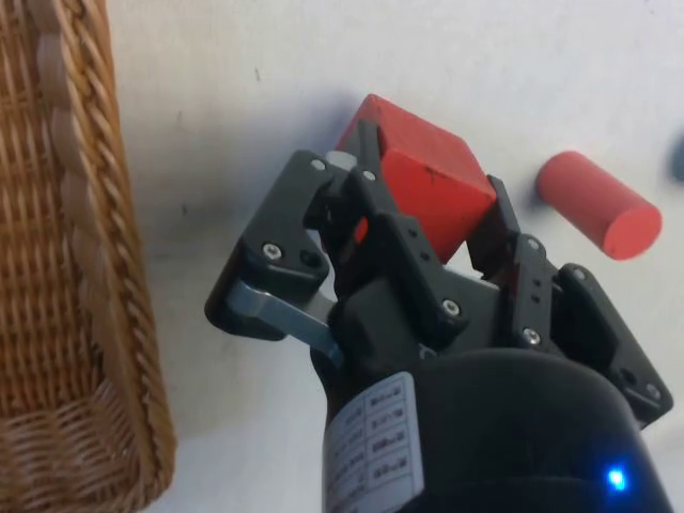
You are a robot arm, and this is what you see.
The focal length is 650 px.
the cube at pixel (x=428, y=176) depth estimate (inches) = 8.9
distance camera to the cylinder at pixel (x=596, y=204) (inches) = 11.5
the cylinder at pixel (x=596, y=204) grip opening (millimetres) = 29
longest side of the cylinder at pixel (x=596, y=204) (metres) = 0.065
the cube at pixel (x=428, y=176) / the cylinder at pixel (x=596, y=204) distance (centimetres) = 10.8
